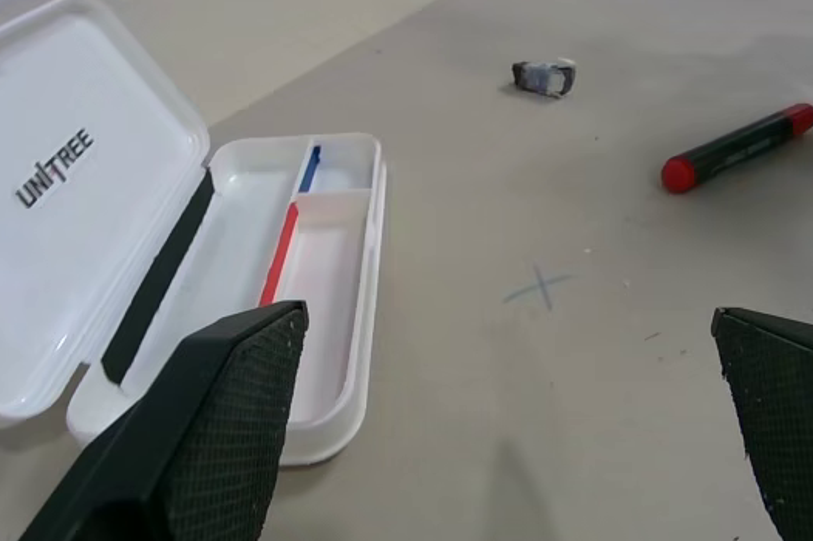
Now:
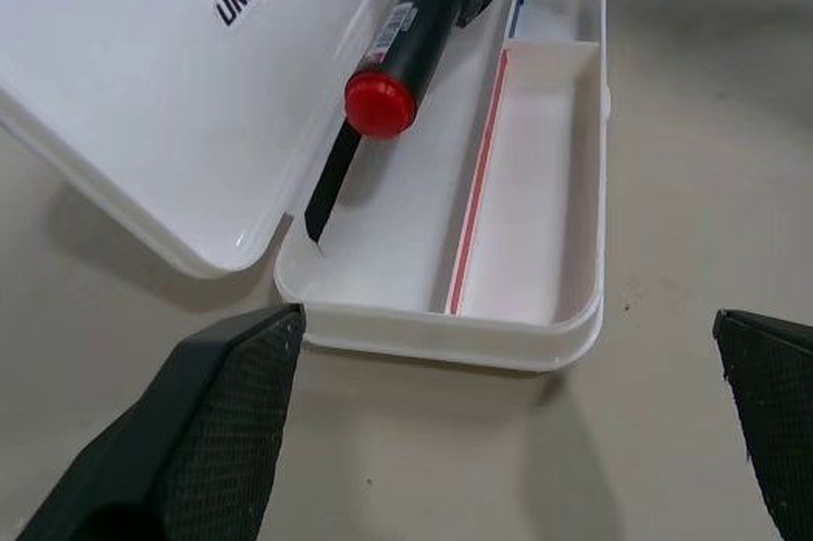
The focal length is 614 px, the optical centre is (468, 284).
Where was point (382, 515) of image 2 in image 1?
out of view
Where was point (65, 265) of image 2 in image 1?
hidden
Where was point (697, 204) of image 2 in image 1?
hidden
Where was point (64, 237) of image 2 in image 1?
hidden
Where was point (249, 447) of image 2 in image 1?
on the gripper
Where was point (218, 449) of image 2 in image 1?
on the gripper
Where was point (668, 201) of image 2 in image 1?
hidden
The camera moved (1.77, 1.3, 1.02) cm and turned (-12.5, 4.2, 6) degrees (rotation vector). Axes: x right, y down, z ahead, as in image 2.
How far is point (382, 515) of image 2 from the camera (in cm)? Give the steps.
Match in image 1: out of view, so can't triangulate
Estimated depth: about 14.8 cm
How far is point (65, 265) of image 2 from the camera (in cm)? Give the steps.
Match in image 1: hidden, so can't triangulate
Estimated depth: about 19.8 cm
